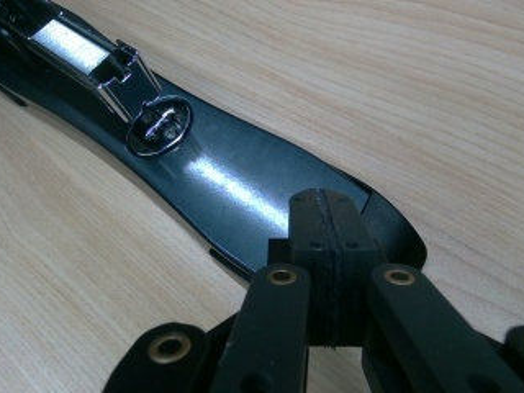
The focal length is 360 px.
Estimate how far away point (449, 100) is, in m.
0.146
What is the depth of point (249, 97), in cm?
16.0
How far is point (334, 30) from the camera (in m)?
0.171
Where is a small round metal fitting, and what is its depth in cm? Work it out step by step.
Location: (159, 128)
Edges: (140, 155), (179, 96)
Apparent size = sqrt((179 - 140)**2 + (155 - 96)**2) = 71 px
Real size ~ 2.7 cm
Depth = focal length * real size / apparent size = 360 * 2.7 / 71 = 13.7 cm
